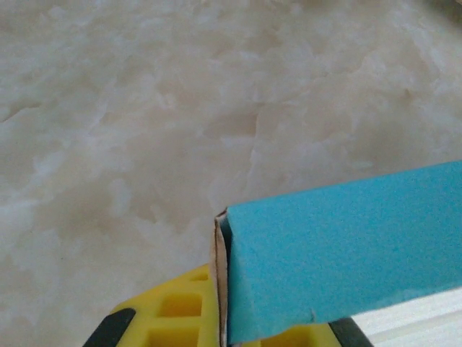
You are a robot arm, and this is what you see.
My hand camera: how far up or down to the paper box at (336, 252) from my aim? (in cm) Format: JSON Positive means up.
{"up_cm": 2.9}

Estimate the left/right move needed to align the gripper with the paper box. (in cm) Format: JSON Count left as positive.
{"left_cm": -2.4}

